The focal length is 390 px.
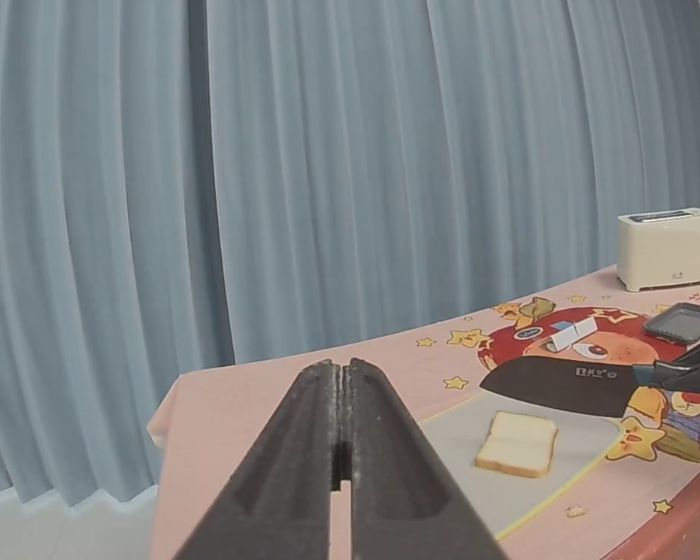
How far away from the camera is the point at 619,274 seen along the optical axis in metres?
0.865

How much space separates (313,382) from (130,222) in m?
1.135

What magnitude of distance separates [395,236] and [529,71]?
882 mm

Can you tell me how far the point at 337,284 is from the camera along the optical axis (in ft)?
4.275

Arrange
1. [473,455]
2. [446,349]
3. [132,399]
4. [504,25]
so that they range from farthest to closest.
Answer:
[504,25], [132,399], [446,349], [473,455]

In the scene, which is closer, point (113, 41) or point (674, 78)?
point (113, 41)

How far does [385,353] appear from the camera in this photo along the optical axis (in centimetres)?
73.1

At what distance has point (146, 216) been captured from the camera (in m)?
1.031

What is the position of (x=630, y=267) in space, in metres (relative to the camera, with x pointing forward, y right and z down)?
(0.799, 0.635, 0.005)

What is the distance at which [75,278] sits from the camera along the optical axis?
1.020m

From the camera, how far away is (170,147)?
995 mm

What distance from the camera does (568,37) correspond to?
4.518 feet

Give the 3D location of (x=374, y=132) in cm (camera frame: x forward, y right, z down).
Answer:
(123.3, 8.6, -48.2)

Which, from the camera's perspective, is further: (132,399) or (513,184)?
(513,184)

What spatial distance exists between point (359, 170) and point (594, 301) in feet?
2.551

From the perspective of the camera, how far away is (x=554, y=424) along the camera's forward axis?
0.453 m

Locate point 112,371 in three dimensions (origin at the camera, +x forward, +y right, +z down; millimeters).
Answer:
(1119, -719, 318)

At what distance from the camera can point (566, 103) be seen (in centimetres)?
142.8

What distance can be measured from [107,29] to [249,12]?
0.448m

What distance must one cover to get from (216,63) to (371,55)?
52.5cm

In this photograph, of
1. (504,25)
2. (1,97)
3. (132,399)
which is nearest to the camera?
(1,97)

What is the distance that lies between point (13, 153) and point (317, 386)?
1302 millimetres
